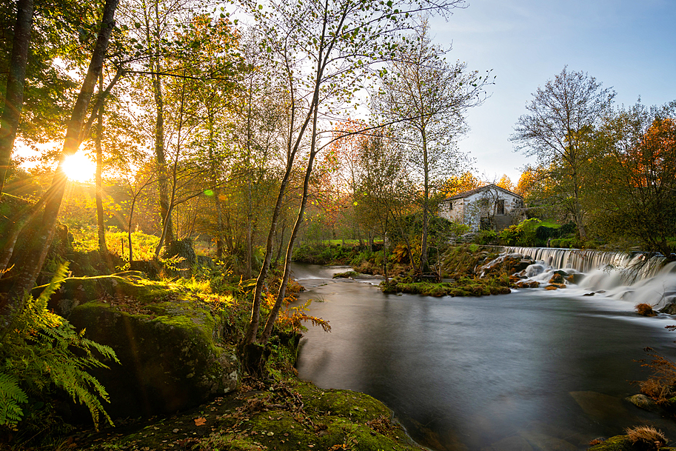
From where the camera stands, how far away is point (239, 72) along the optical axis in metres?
5.11

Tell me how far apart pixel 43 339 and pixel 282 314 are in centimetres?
604

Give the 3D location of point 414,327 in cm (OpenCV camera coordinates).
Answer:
(309, 410, 1240)

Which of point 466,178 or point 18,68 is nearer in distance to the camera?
point 18,68

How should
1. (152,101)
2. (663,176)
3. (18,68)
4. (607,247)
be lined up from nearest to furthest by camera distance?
(18,68) < (152,101) < (663,176) < (607,247)

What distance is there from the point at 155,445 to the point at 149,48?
16.9 feet

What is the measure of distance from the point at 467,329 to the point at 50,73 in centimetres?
1378

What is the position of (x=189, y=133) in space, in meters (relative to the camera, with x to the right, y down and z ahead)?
(-4.03, -2.51, 8.36)

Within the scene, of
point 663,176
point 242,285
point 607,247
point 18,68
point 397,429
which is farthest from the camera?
point 607,247

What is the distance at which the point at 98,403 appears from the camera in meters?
3.11

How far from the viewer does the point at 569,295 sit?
54.6ft

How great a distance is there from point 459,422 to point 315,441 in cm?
354

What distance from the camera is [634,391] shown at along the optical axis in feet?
21.7

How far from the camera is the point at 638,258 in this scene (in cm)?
1572

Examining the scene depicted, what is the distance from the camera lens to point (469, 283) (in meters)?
20.2

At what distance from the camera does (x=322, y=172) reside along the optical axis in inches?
260

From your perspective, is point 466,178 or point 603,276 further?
point 466,178

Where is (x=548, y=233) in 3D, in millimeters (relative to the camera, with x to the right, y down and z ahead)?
(19334, 710, 27733)

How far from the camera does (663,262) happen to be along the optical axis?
47.4ft

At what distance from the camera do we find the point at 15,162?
5428 millimetres

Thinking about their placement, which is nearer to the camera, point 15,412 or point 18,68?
point 15,412

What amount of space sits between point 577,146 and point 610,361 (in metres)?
24.7

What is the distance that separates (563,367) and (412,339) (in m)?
4.43
